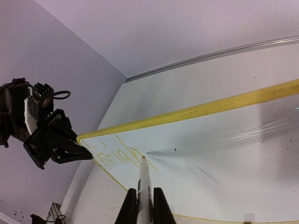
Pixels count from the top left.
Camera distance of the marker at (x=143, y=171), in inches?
around 4.8 in
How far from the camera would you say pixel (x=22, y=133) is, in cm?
around 23.4 cm
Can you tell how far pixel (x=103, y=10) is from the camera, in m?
around 0.504 m
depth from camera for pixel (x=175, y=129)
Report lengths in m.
around 0.115 m
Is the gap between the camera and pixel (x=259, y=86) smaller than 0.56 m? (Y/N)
Y
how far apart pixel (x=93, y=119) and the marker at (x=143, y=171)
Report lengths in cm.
around 66.8 cm
